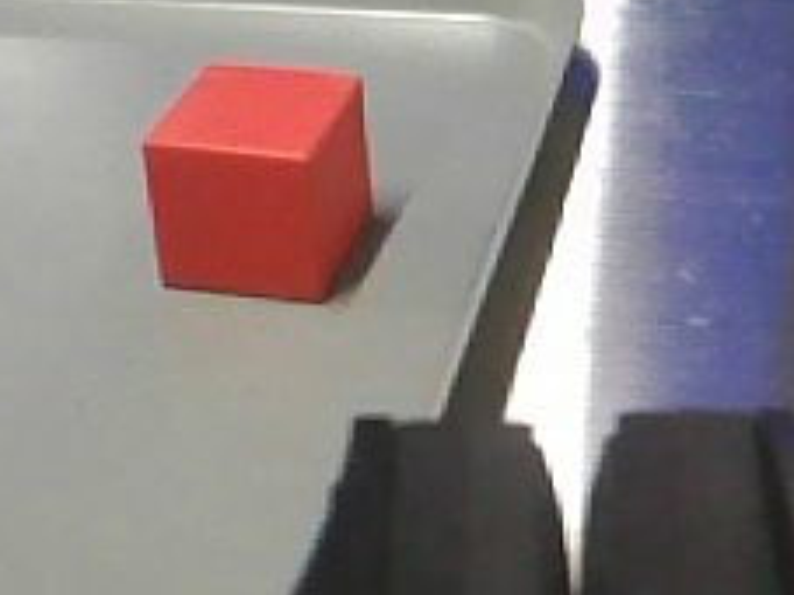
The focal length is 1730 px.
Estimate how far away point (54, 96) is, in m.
0.433
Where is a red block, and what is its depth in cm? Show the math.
Pixel: (253, 180)
Endpoints: (258, 68), (258, 295)
Apparent size = 295 - 68 = 227 px
Physical size: about 4.7 cm
Depth = focal length * physical size / apparent size = 1730 * 4.7 / 227 = 35.8 cm
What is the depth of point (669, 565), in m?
0.097
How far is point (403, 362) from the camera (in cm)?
33.5
